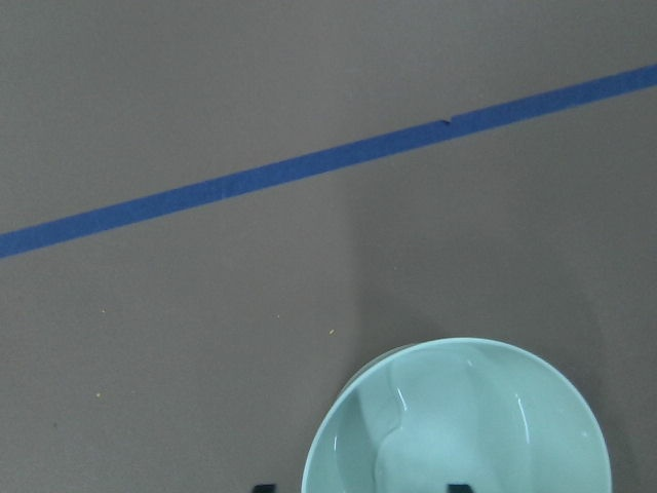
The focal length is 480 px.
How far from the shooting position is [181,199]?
218 millimetres

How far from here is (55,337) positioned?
0.216 meters

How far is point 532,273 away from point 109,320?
0.657ft

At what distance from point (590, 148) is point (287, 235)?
0.501 feet

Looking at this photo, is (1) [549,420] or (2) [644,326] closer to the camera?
(1) [549,420]

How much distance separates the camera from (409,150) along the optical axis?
225mm

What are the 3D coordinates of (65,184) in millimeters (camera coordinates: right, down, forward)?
(-118, -29, 214)

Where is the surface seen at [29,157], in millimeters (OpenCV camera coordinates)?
(-134, -41, 213)

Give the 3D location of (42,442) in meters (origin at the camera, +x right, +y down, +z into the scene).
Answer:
(-0.131, 0.089, 0.217)

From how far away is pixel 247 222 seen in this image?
22.0 centimetres

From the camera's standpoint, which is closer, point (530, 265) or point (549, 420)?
point (549, 420)

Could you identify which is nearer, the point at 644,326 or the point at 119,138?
the point at 119,138

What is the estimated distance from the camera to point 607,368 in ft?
0.771

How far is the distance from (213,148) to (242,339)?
3.51 inches

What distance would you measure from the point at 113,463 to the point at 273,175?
6.01 inches

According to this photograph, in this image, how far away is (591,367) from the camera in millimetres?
234

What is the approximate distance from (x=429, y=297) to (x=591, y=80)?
131 mm

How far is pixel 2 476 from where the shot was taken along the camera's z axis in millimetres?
216

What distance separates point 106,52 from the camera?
213mm

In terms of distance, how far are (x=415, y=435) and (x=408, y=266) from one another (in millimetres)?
77

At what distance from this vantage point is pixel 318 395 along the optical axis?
0.740 ft
